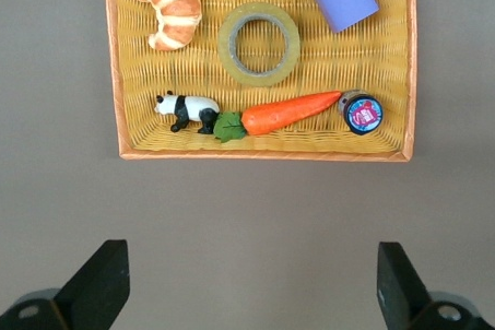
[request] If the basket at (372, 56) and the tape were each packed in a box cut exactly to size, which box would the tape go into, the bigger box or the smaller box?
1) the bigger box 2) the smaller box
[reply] 2
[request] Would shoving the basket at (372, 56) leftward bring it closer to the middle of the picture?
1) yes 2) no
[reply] 1
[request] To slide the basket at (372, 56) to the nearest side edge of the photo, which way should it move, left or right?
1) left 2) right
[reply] 2
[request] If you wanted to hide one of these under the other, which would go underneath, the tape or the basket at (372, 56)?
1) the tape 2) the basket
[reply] 1
